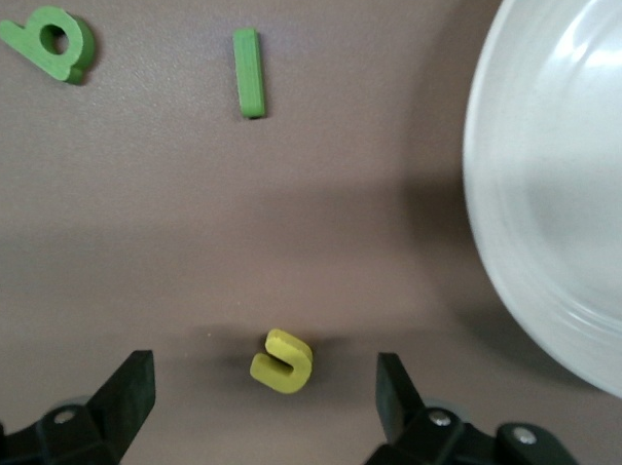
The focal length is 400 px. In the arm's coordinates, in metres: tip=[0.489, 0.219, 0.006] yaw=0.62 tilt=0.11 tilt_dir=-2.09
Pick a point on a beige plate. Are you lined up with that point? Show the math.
Beige plate: pixel (550, 188)
Spot straight below the gripper: (272, 355)
Gap right in the picture ≈ 0.108 m
Gap up in the picture ≈ 0.073 m
Picture right, in the arm's axes = (cos(yaw), sin(yaw)) = (cos(0.62), sin(0.62)) = (0.814, 0.581)
Picture up, in the arm's axes = (-sin(yaw), cos(yaw)) = (-0.581, 0.814)
Move = gap right × picture right + gap up × picture up = 0.108 × (0.814, 0.581) + 0.073 × (-0.581, 0.814) = (0.045, 0.122) m
New position = tip + move = (0.489, 0.219) + (0.045, 0.122) = (0.534, 0.341) m
Distance to move = √(0.045² + 0.122²) = 0.130 m
Lined up (within 0.02 m)? 0.130 ≥ 0.02, so no
